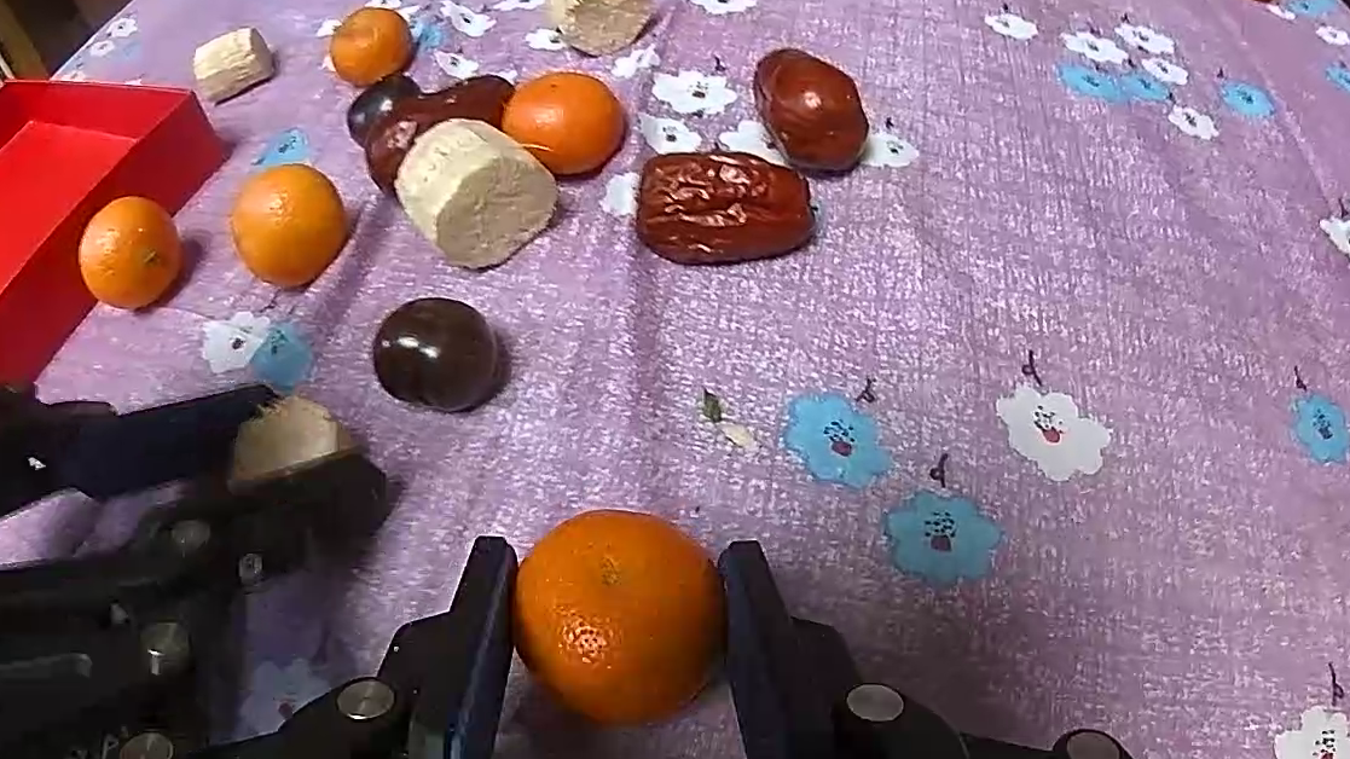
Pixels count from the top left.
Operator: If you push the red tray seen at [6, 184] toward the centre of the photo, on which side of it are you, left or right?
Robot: Left
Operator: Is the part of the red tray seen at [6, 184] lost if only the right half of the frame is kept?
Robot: Yes
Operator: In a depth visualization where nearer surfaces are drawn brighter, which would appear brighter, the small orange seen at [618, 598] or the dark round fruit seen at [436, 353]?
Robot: The small orange
